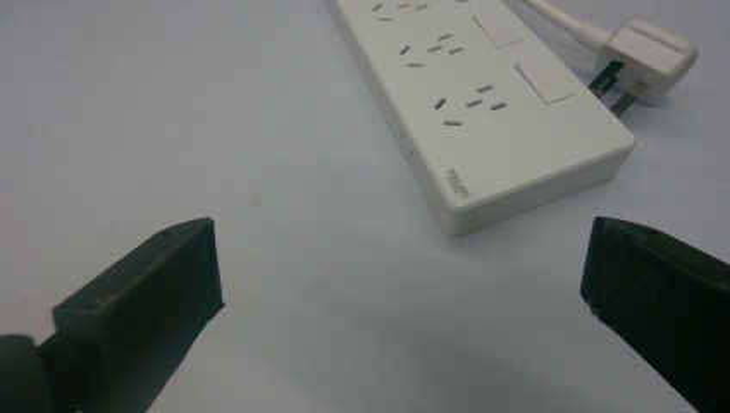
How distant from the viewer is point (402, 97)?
18.4 cm

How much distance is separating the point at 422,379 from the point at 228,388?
7.7 cm

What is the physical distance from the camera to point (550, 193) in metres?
0.164

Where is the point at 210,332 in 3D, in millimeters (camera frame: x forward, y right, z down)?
(160, -65, 54)

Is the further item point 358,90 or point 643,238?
point 358,90

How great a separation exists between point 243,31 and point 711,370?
0.976 ft

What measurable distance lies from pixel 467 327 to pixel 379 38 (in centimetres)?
15.8

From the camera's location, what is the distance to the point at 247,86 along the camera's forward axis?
23.9cm

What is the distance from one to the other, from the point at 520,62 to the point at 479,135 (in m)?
0.051

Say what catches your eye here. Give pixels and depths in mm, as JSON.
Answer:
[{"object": "power strip", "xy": [482, 95], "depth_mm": 177}, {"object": "plug", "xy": [646, 55], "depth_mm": 169}]

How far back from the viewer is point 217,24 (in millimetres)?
279

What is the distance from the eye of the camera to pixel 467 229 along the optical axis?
0.166m

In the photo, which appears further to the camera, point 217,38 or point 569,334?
point 217,38

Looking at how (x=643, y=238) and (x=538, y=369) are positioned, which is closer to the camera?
(x=643, y=238)

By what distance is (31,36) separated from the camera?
303 millimetres

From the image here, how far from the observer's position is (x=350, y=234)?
0.580ft

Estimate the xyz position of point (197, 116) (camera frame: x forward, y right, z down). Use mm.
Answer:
(231, -103, -56)

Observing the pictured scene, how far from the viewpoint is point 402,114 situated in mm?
178
